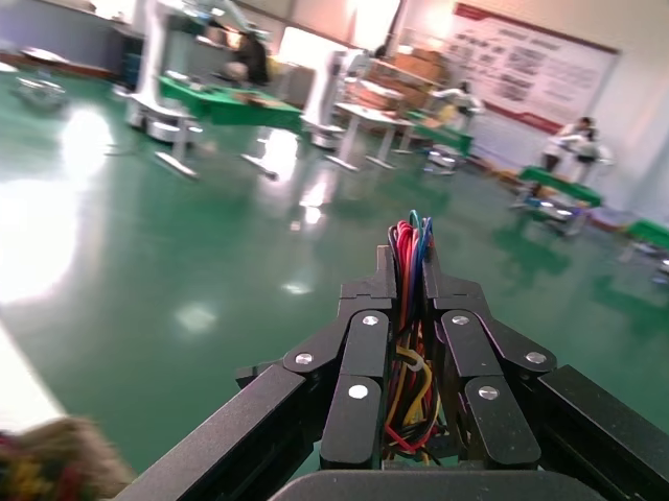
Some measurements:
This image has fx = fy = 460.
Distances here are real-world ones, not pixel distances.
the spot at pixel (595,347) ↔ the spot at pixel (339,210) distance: 2.2 metres
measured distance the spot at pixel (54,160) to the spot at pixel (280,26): 4.8 metres
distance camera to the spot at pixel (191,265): 2.4 metres
